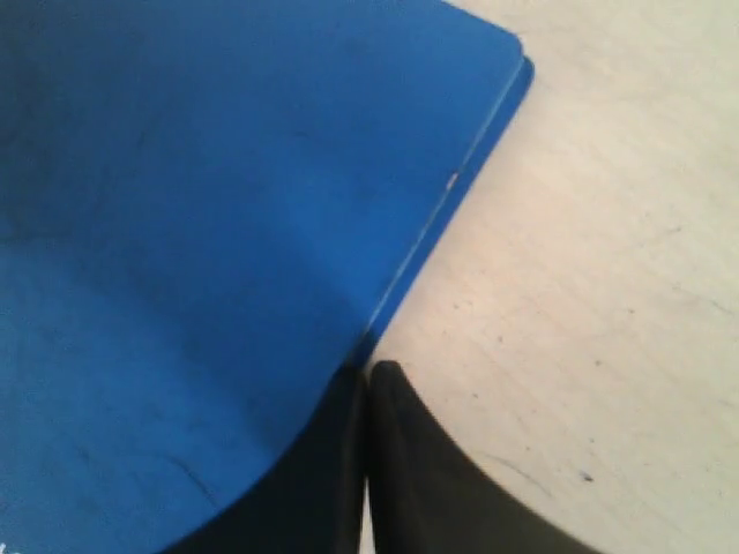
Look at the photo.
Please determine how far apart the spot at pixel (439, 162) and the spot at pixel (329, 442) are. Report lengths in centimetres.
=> approximately 6.2 cm
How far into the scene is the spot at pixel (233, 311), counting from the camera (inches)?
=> approximately 5.2 in
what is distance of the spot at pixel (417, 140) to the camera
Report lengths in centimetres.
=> approximately 12.1 cm
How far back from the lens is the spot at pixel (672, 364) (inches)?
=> approximately 4.2 in
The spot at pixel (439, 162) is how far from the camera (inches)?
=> approximately 4.7 in
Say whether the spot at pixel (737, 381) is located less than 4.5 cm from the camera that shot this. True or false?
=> false
